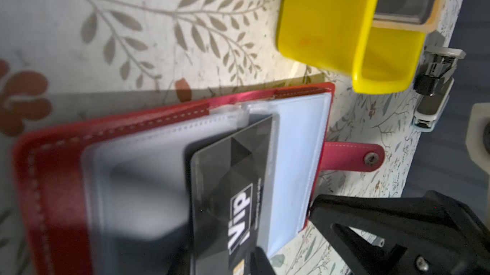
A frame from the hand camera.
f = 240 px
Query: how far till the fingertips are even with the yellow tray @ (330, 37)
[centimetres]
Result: approximately 3.0 cm
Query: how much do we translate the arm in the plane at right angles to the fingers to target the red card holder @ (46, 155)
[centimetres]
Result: left by 4.1 cm and up by 5.6 cm
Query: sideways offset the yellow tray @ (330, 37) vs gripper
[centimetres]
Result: right by 4.1 cm
